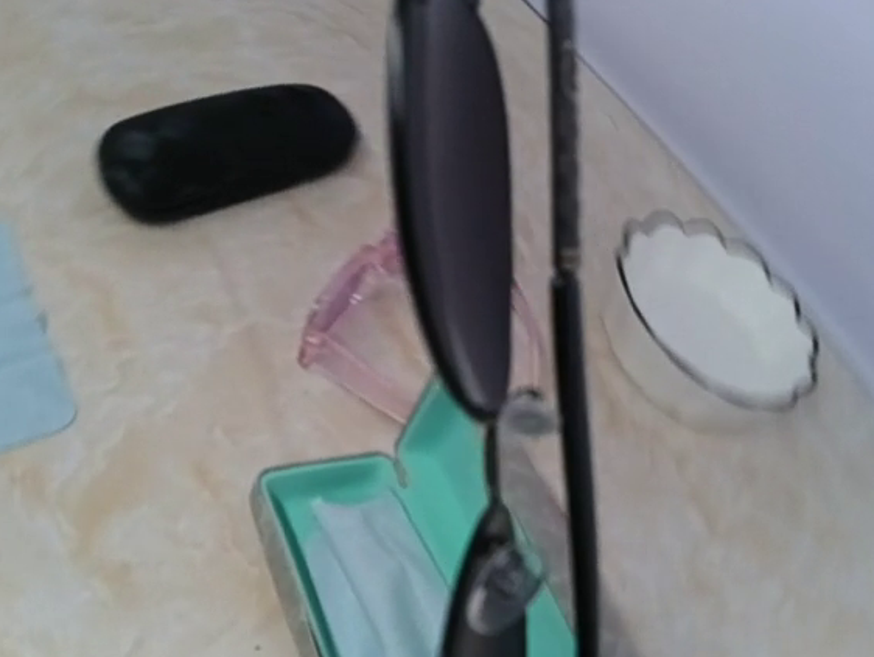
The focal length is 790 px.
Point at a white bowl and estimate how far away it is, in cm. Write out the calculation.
Position in the image: (709, 335)
Edge pixels: (623, 242), (782, 410)
Span in the image = √((782 - 623)² + (410 - 242)²) = 231 px
Physical span ≈ 13.4 cm
Depth = focal length · physical span / span in the image = 790 · 13.4 / 231 = 45.8 cm
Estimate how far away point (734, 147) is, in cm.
61.9
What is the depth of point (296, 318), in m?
0.401
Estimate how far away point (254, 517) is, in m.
0.319
